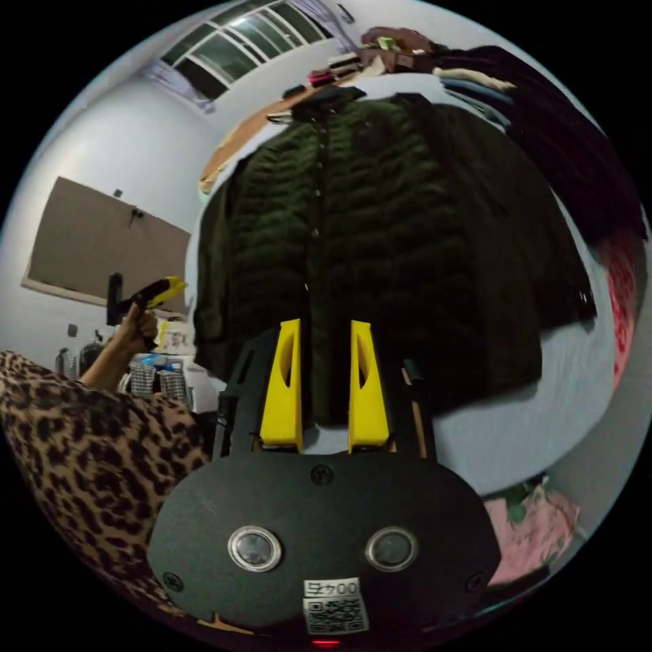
[request] depth of the spot at <364, 464>
[millimetres] Reply in plain English.
[reply] 48 millimetres, roughly.
[request] Judge whether the spot at <358, 494> lies more than 100 millimetres away from the camera.
[reply] No
[request] Less than 90 millimetres from the camera: is that where the spot at <389, 485> is?
[reply] Yes
[request] Range to the spot at <352, 466>, in millimetres? Reply in plain English.
[reply] Close to 47 millimetres.
[request] How far away from the viewer does the spot at <291, 483> sit, in millimetres? Reply in plain English.
[reply] About 43 millimetres.
